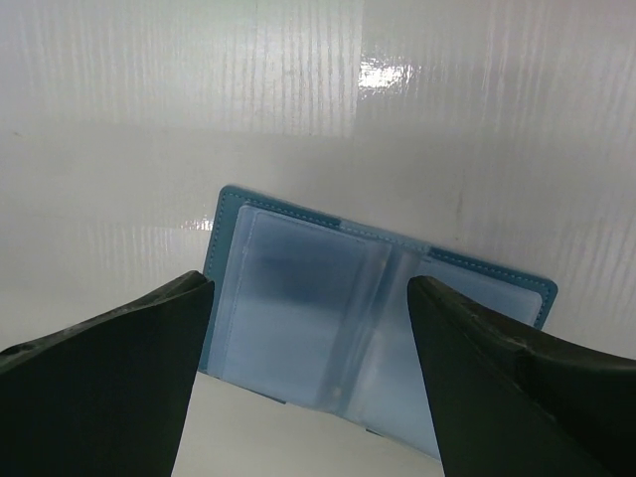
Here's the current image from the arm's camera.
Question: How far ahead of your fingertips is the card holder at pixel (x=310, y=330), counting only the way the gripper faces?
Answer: 0.6 centimetres

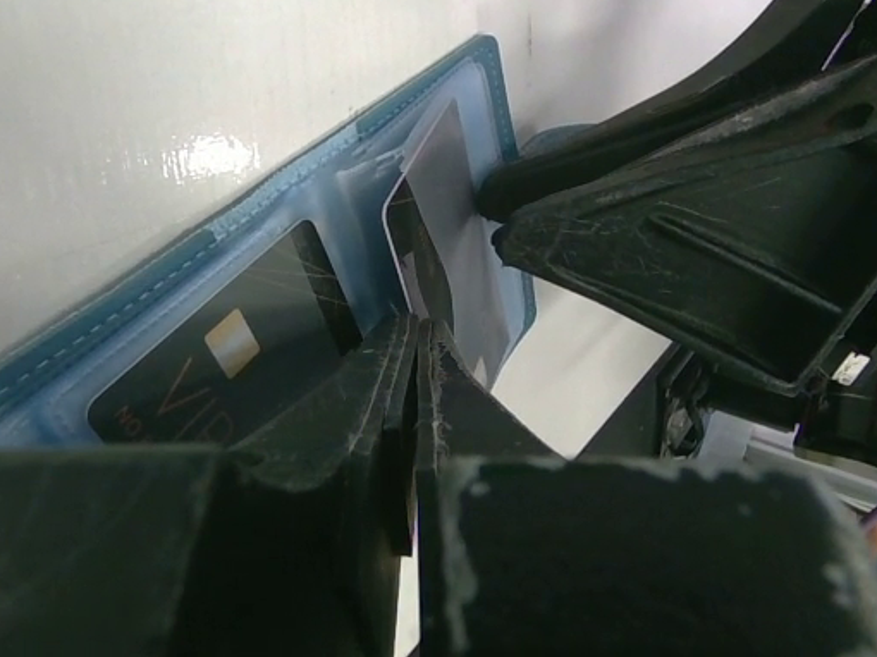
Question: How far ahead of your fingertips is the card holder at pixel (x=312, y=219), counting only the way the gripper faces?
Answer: 1.2 centimetres

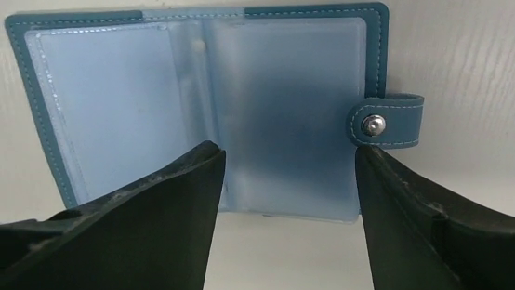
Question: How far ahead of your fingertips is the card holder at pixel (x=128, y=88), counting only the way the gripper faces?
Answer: 2.7 centimetres

